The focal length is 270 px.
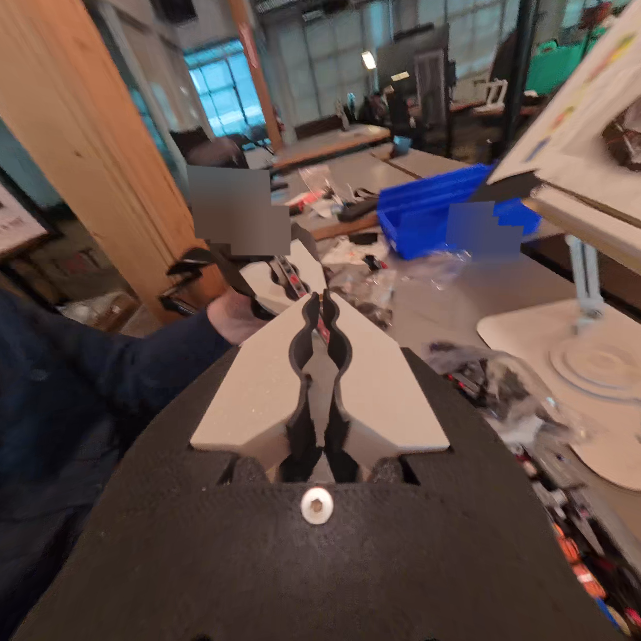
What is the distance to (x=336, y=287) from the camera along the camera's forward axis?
51.0 centimetres

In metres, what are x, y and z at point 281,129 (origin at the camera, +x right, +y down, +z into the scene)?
(-0.618, -3.069, 4.310)

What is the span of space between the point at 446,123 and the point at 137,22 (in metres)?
4.376

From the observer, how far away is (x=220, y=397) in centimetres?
7.5

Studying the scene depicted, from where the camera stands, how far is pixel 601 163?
225mm

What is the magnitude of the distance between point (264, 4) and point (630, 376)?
6622 millimetres

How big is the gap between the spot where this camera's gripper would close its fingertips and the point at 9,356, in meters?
0.371

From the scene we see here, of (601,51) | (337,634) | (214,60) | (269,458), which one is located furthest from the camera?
(214,60)

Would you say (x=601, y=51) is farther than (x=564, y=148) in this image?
Yes

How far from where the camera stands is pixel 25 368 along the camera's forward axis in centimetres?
29.9

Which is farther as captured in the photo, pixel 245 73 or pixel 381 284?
pixel 245 73

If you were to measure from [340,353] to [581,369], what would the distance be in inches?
13.27

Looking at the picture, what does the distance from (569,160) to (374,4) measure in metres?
7.313

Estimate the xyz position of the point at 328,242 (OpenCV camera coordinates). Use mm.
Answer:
(22, -220, 757)

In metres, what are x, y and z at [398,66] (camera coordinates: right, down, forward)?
(1.415, -4.629, 4.903)

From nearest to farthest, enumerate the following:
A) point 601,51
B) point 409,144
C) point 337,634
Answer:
point 337,634, point 601,51, point 409,144

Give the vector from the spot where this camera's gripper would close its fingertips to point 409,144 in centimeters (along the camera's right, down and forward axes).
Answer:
(43.0, -83.8, 114.8)

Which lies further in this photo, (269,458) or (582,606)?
(269,458)

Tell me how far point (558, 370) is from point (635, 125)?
0.228m

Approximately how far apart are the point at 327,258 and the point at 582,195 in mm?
500

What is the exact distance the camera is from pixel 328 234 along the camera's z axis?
77.1cm

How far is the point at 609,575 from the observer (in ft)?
0.531

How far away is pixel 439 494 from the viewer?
0.054 m

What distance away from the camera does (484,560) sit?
0.043m

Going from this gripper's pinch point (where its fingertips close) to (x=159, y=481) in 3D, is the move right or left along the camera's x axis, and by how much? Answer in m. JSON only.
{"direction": "left", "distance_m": 0.034}

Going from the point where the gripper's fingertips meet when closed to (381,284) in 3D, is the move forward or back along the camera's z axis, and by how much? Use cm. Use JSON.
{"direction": "forward", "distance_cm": 30.6}

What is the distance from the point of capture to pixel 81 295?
2.585 metres
